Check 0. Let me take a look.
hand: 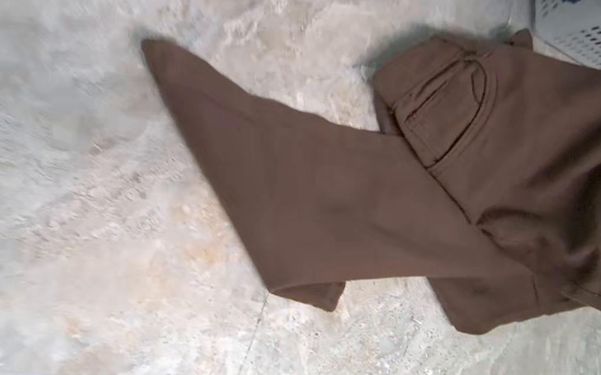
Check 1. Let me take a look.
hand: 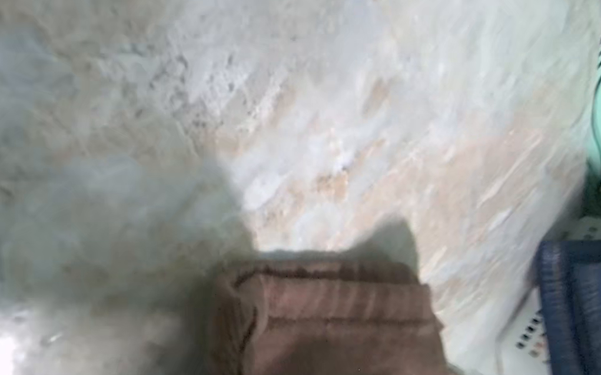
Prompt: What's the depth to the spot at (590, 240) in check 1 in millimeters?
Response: Roughly 464 mm

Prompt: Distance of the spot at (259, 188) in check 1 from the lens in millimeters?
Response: Roughly 104 mm

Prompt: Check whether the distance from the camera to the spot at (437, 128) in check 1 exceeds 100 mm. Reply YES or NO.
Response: YES

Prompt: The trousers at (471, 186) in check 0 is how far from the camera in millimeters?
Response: Roughly 403 mm

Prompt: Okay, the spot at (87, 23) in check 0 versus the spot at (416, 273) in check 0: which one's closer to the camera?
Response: The spot at (87, 23) in check 0

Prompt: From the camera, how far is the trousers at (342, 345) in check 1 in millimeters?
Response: Roughly 152 mm

